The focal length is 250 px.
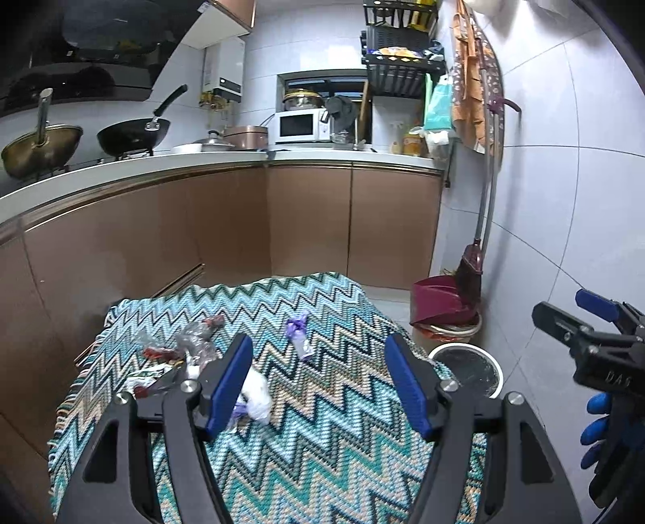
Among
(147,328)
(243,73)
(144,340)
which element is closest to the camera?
(144,340)

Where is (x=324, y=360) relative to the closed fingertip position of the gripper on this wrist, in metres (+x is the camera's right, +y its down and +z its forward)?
(0.008, 0.103, 0.238)

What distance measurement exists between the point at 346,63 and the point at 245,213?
4.445 feet

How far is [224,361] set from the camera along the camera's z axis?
9.1 cm

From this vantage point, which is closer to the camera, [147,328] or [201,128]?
[147,328]

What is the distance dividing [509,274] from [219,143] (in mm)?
1581

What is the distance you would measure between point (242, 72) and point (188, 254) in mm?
1568

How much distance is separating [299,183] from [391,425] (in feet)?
3.838

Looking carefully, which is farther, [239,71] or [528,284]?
[239,71]

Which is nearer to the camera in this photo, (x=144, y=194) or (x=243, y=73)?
(x=144, y=194)

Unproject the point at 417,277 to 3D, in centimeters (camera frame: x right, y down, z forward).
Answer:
(54.0, 3.5, 129.0)

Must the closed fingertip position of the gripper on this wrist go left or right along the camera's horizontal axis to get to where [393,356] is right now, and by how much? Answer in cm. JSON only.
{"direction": "right", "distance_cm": 3.4}

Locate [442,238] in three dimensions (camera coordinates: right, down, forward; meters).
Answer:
(0.590, -0.162, 1.082)

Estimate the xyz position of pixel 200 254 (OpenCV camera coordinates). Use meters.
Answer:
(-0.415, -0.061, 0.797)

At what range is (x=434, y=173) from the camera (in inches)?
40.92

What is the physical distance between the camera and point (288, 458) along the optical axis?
0.714ft

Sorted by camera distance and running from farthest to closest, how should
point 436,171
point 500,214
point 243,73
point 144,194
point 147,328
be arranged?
point 243,73
point 436,171
point 500,214
point 144,194
point 147,328

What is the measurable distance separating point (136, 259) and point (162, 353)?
0.333m

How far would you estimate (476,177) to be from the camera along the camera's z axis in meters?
0.840

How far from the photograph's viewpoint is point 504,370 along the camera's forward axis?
57.0 centimetres

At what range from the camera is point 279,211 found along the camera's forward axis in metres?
1.300

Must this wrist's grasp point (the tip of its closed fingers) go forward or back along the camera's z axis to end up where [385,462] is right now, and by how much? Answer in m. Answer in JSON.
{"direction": "forward", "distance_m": 0.079}

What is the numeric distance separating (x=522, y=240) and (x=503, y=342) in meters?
0.333

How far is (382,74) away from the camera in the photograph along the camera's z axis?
3.270ft

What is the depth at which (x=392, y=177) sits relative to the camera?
1.099 metres

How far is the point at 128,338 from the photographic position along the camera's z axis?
1.198 feet

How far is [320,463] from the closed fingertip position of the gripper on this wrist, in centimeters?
19.5
